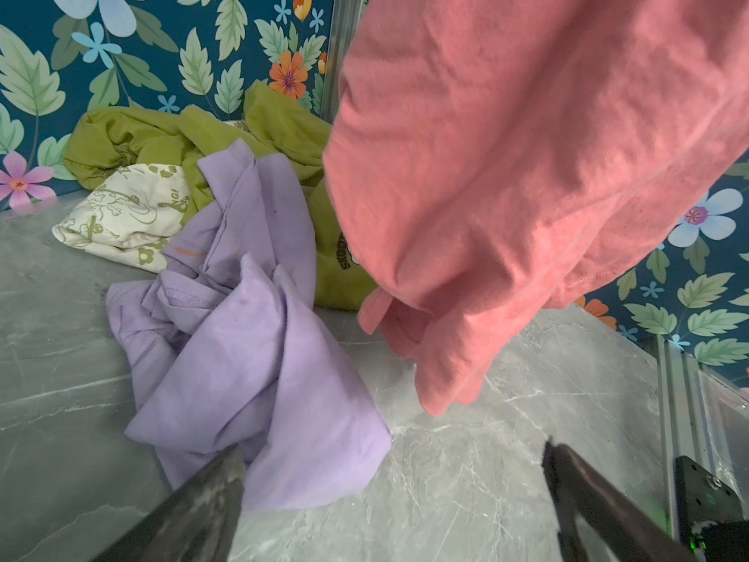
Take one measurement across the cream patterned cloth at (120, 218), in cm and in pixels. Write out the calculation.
Physical span ≈ 10.3 cm
Edges: (108, 258), (137, 164)
Span in the image = √((137 − 108)² + (258 − 164)²) = 98 px
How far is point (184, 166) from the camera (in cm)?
35.0
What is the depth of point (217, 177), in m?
0.34
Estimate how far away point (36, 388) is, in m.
0.24
